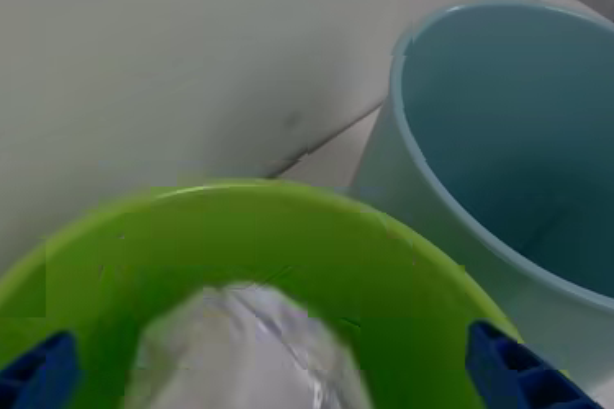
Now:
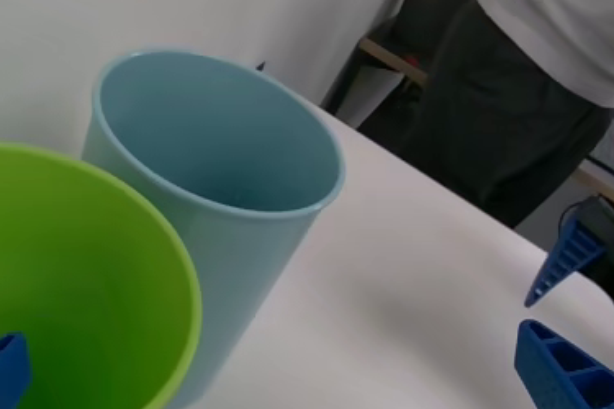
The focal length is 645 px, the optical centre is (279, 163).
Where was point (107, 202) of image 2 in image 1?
[420, 276]
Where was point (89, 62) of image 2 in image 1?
[366, 1]
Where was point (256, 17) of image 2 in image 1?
out of view
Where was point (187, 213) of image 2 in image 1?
[543, 299]
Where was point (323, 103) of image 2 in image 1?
out of view
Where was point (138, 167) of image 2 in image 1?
[469, 221]
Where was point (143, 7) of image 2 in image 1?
out of view
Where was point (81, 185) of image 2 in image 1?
[381, 247]
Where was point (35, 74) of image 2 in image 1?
[302, 23]
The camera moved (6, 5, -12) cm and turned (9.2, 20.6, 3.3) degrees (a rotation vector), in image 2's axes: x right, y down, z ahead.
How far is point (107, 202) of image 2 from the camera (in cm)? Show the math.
In image 1: (420, 276)
Lens distortion: small
With the camera's turn undone = (420, 276) rotated by (-9.2, -20.6, -3.3) degrees = (195, 383)
Shift in y = 383 - 202 = 181 px
Pixels from centre = 383 - 163 = 220 px
Depth = (focal length × move down - pixels from centre × move ahead) / shift = (645 × 5 - 220 × (-12)) / 181 = (3225 - (-2640)) / 181 = 5865 / 181 = 32.4 cm
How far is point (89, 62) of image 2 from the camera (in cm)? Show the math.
In image 1: (366, 1)
Lens distortion: small
With the camera's turn undone = (366, 1) rotated by (-9.2, -20.6, -3.3) degrees = (125, 109)
Shift in y = 109 - 62 = 47 px
Pixels from centre = 109 - 163 = -54 px
Depth = (focal length × move down - pixels from centre × move ahead) / shift = (645 × 5 - (-54) × (-12)) / 47 = (3225 - 648) / 47 = 2577 / 47 = 54.8 cm
